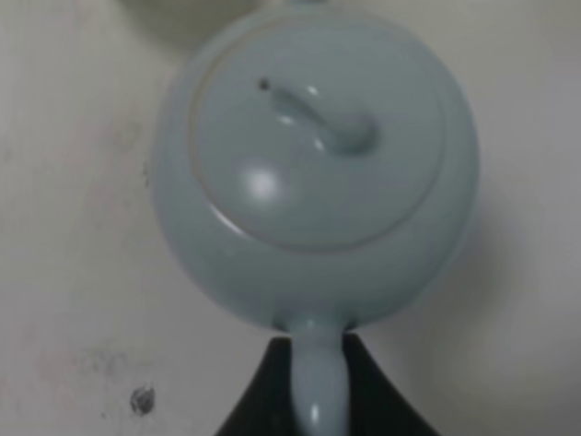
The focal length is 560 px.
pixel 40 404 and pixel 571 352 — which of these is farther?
pixel 571 352

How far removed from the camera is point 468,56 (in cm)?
23.3

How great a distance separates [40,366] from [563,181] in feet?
0.724

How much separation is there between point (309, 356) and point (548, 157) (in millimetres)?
181

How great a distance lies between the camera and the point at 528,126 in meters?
0.237

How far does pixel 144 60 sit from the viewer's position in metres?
0.216

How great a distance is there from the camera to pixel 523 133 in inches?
9.32

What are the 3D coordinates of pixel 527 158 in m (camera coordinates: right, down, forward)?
(0.099, -0.025, 0.237)

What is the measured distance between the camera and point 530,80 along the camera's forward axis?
0.237 meters

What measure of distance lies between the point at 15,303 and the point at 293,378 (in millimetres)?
149

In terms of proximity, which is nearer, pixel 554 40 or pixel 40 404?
pixel 40 404

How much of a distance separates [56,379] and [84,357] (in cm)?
1.2

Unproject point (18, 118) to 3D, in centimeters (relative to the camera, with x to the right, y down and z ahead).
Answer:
(-10.0, -3.7, 20.9)

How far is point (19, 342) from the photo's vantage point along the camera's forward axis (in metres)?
0.206

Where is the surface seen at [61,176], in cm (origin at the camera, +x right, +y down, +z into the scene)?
(-8.5, -1.5, 21.0)

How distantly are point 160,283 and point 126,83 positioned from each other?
7.7 cm

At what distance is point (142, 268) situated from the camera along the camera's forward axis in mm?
213

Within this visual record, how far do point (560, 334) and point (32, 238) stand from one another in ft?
0.706

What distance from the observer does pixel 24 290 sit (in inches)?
8.15

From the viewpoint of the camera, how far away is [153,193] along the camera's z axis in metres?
0.210
